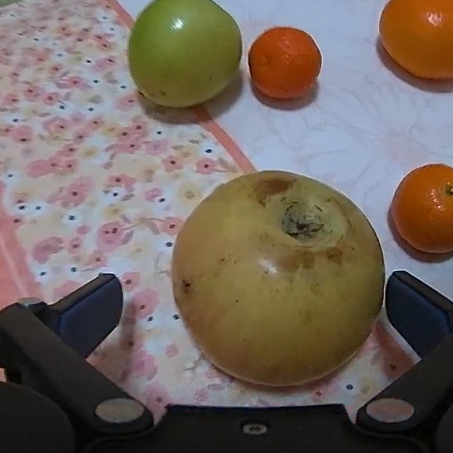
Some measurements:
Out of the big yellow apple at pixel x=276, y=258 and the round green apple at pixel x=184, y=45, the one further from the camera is the round green apple.
